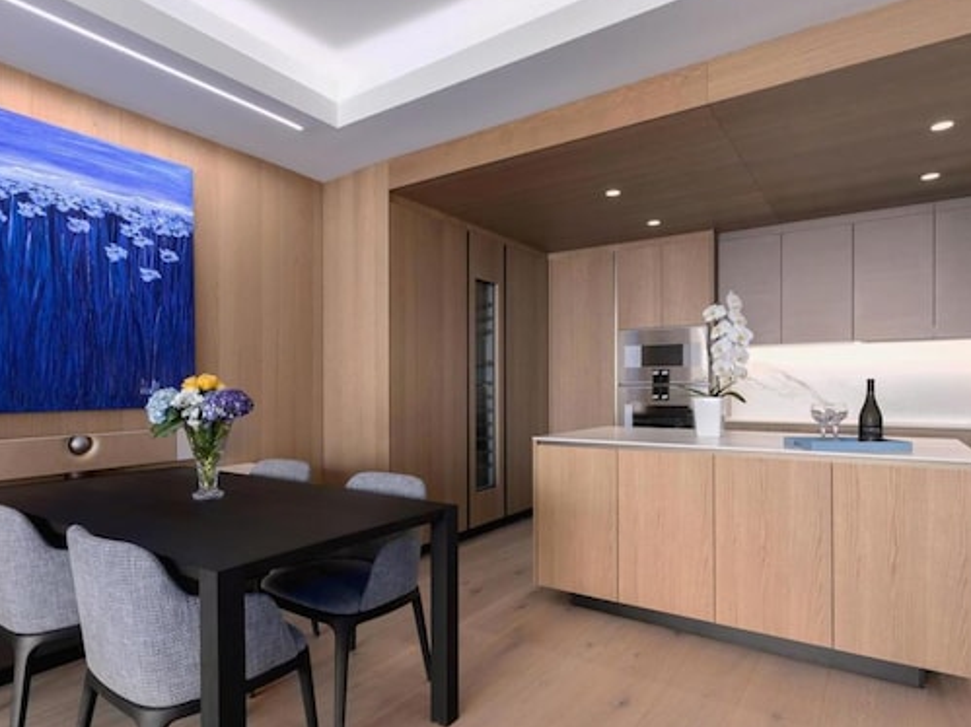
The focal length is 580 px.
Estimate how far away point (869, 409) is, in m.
2.492
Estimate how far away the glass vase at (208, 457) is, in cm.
227.3
